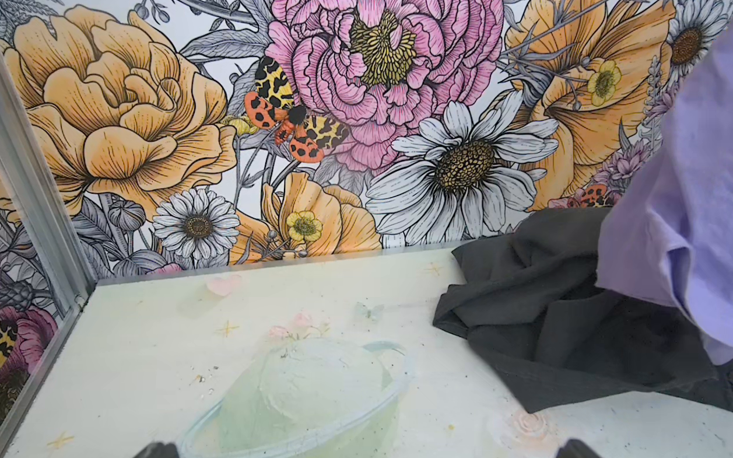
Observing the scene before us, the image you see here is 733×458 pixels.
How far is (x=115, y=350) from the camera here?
1.616 feet

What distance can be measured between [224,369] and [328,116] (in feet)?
1.163

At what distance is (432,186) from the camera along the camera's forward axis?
678mm

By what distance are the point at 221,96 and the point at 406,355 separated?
16.16 inches

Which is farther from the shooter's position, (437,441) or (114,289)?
(114,289)

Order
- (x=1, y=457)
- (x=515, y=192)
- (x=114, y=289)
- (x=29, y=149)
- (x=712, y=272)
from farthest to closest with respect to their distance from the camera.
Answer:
(x=515, y=192) → (x=114, y=289) → (x=29, y=149) → (x=1, y=457) → (x=712, y=272)

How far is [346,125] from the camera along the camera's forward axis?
0.601 meters

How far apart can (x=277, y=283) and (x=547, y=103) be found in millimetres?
513

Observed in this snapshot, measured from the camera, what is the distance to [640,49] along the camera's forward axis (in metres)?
0.636

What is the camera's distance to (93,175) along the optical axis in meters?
0.564

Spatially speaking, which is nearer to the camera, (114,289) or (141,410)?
(141,410)

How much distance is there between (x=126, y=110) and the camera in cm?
53.4

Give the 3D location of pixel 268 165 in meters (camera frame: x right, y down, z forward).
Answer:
(-0.151, -0.090, 0.607)

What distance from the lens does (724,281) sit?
264 millimetres

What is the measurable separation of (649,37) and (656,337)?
458 millimetres

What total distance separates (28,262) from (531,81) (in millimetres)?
769

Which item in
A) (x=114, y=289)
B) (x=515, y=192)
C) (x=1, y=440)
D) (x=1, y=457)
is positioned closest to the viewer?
(x=1, y=457)

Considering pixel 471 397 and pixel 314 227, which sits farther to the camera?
pixel 314 227

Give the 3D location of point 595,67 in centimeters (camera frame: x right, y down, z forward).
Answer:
(36.6, -24.0, 63.5)

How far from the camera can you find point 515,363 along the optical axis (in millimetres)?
431

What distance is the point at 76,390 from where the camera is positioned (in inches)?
17.50

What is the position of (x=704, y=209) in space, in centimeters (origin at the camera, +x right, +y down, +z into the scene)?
(22.4, -1.2, 26.1)

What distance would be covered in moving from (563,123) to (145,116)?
64.8 centimetres
